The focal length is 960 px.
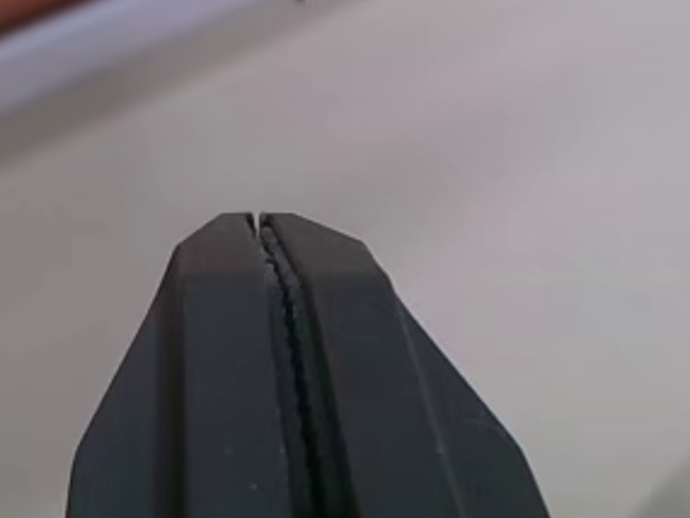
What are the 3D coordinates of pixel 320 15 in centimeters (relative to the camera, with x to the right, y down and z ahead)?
(-0.4, -4.5, 17.6)

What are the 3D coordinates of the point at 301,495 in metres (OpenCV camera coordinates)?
(-0.003, 0.015, 0.064)

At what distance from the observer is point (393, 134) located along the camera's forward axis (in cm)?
17.2

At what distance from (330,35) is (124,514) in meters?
0.127

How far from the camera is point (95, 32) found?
0.499 ft

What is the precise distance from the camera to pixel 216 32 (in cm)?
16.7

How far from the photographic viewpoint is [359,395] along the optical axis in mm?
69

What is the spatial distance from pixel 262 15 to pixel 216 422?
0.394 ft

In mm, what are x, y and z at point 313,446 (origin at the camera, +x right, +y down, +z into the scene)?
(-2, 13, 67)

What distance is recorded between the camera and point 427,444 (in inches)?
2.63

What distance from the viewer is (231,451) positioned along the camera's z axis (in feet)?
0.209

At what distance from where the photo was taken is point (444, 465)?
0.066 metres

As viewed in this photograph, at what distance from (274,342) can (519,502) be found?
2.0 centimetres

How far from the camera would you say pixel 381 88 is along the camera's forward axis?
17.4 cm

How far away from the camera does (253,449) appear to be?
6.4 cm
